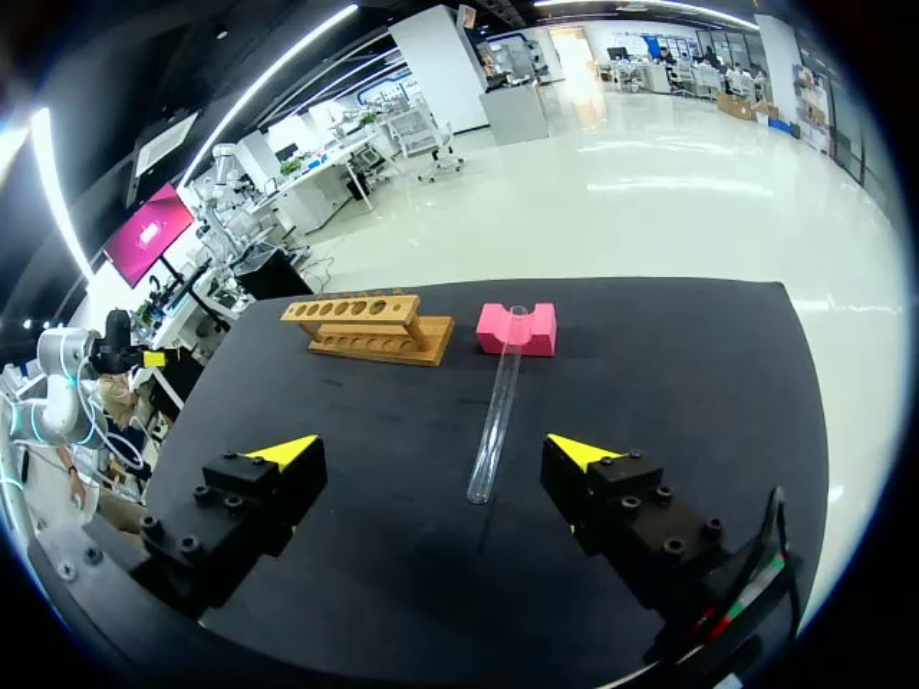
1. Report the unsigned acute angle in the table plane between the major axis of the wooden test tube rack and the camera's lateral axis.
Roughly 14°.
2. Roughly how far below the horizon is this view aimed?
Roughly 48°.
